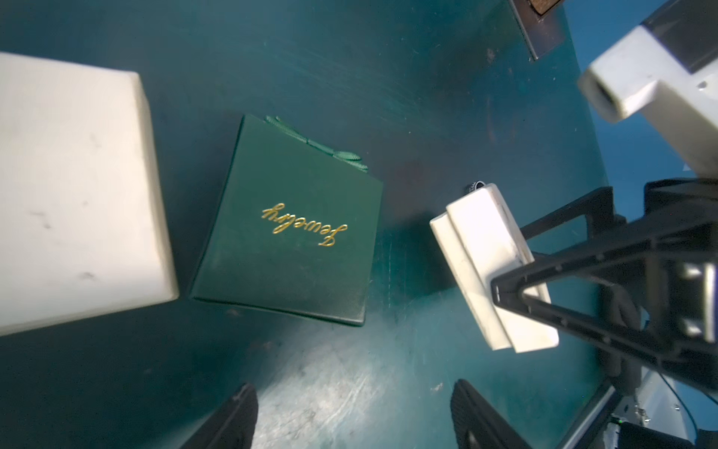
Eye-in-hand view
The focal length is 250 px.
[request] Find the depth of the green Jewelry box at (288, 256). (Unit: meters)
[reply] 0.120 meters
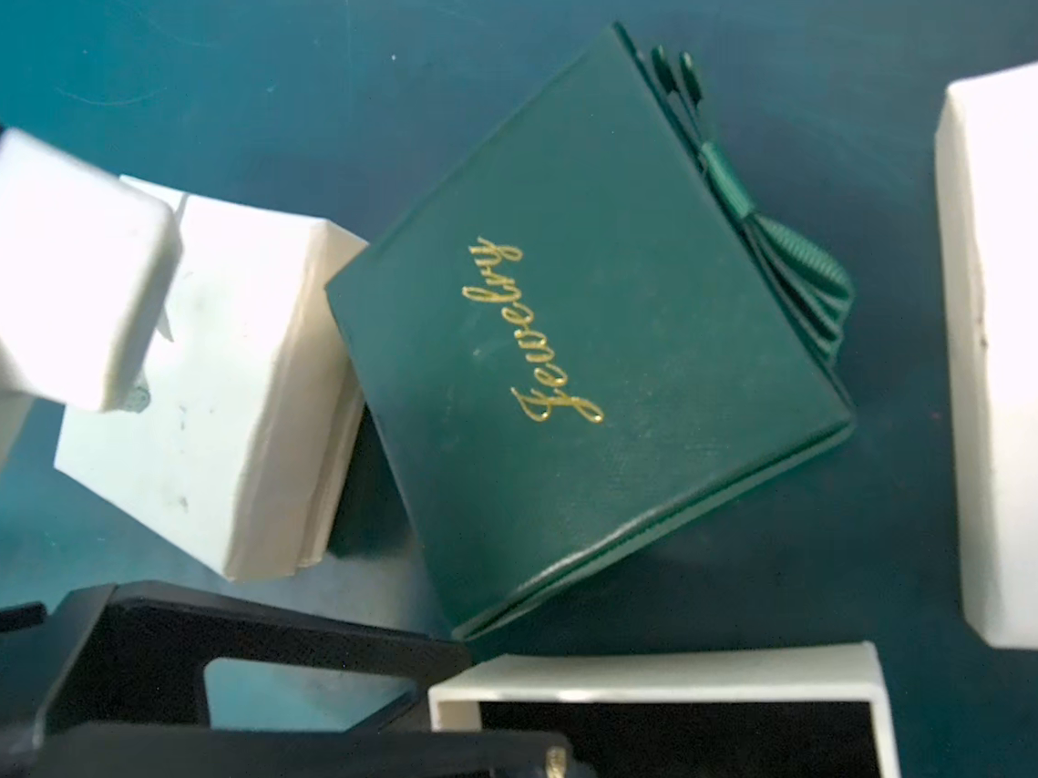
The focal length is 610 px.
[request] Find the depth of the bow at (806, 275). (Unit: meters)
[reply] 0.104 meters
